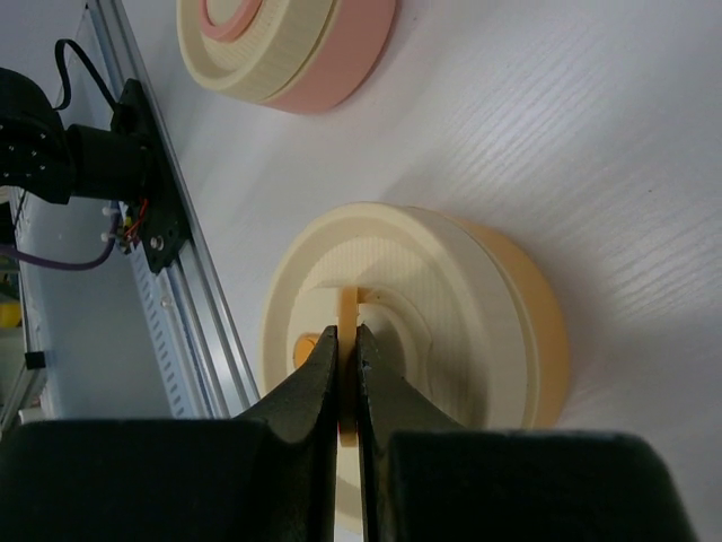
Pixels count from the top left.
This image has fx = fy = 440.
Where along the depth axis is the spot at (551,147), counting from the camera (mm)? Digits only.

174

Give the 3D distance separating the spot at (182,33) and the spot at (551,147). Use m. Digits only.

0.209

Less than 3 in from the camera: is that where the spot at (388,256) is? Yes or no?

no

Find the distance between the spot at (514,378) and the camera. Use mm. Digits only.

132

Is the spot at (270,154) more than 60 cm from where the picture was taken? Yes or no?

no

